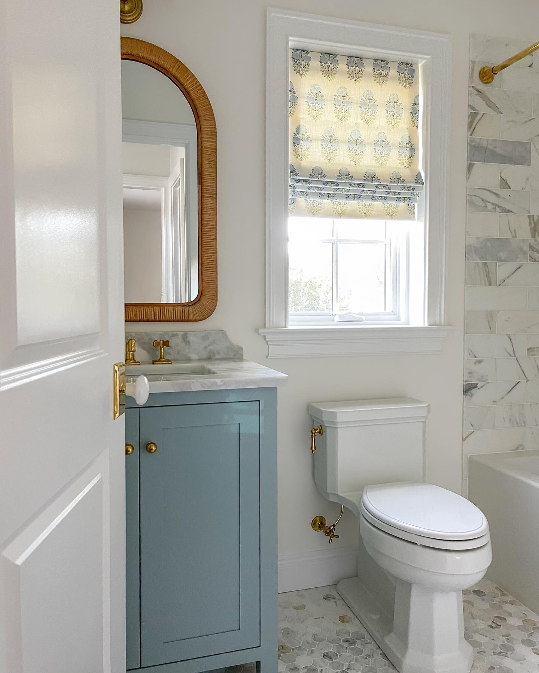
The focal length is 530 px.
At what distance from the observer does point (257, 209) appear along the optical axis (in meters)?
2.09

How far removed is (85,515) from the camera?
673mm

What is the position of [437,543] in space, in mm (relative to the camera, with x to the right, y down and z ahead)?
(483, 593, 1511)

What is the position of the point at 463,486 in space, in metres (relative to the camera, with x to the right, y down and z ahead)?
(0.89, 0.69, 2.41)

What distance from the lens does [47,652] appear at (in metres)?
0.53

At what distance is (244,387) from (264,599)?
0.64 m

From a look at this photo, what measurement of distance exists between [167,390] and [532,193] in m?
1.97

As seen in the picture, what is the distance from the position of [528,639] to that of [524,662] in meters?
0.14

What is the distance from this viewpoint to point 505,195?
7.85ft

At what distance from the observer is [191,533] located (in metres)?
1.48

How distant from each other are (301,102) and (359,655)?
2.06m

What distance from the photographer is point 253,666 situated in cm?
173

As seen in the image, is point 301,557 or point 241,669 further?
point 301,557

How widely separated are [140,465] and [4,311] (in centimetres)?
108

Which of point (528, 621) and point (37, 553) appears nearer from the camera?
point (37, 553)

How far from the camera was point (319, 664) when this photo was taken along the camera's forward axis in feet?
5.58

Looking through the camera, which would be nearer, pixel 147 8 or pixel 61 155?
pixel 61 155

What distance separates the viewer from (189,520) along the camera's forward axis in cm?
148

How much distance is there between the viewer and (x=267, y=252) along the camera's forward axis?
210cm

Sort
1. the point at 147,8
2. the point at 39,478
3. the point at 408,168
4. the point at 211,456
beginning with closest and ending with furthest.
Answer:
the point at 39,478 → the point at 211,456 → the point at 147,8 → the point at 408,168

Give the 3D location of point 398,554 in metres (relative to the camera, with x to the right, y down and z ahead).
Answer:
(0.39, 0.65, 1.58)

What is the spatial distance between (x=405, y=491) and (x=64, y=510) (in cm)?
147

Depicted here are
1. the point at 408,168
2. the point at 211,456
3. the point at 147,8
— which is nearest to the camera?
the point at 211,456
